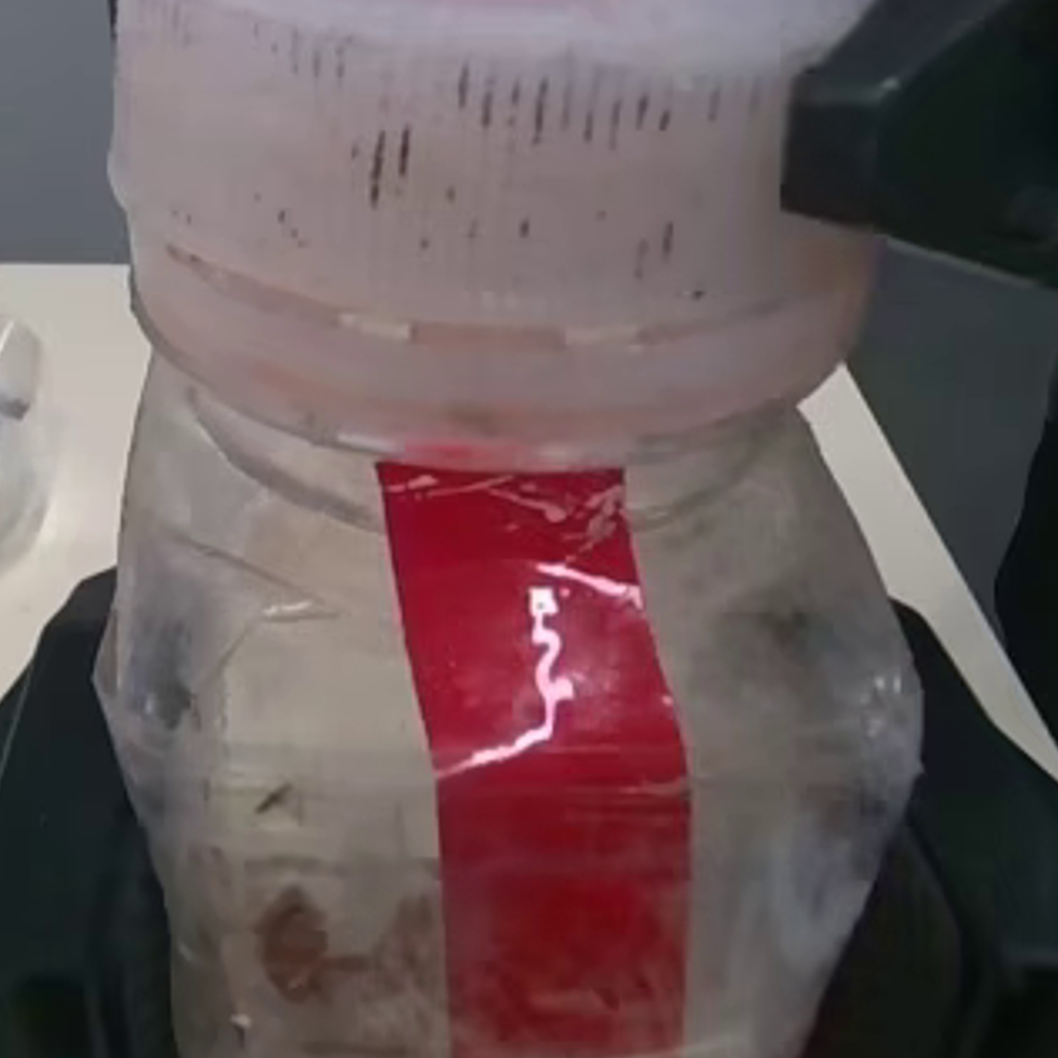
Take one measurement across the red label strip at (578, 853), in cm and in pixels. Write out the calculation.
True size: about 1.1 cm
Opposite edges: (444, 867), (687, 842)
Size in the image = sqrt((687 - 444)^2 + (867 - 842)^2) = 244 px
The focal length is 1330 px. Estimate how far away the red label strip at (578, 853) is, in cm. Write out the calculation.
Depth = focal length * true size / size in the image = 1330 * 1.1 / 244 = 6.0 cm
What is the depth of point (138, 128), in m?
0.062
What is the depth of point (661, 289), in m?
0.057
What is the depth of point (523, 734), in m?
0.058
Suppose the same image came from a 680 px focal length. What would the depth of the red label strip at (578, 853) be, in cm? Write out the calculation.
Depth = focal length * true size / size in the image = 680 * 1.1 / 244 = 3.1 cm
